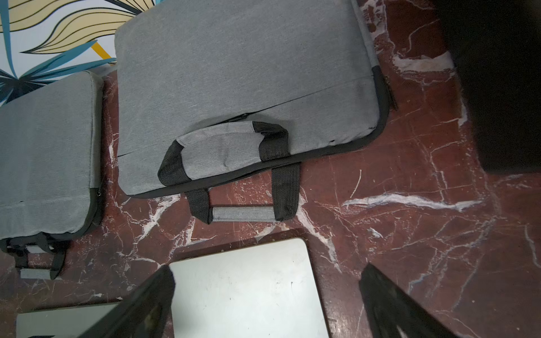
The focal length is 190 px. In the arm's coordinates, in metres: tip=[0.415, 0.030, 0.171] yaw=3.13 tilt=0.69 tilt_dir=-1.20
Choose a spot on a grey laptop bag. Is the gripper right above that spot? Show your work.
Grey laptop bag: at (252, 87)
Spot straight below the gripper: (303, 230)
Error right in the picture ≈ -0.058 m
Error up in the picture ≈ 0.174 m
Picture right, in the arm's axes = (cos(yaw), sin(yaw)) = (cos(3.13), sin(3.13)) = (-1.000, 0.012)
Picture up, in the arm's axes = (-sin(yaw), cos(yaw)) = (-0.012, -1.000)
Move = error right × picture right + error up × picture up = -0.058 × (-1.000, 0.012) + 0.174 × (-0.012, -1.000) = (0.056, -0.175) m
Goal = tip + move = (0.415, 0.030) + (0.056, -0.175) = (0.471, -0.145) m
Distance to move = √(0.056² + (-0.175)²) = 0.184 m
Lined up (within 0.02 m)? 0.184 ≥ 0.02, so no
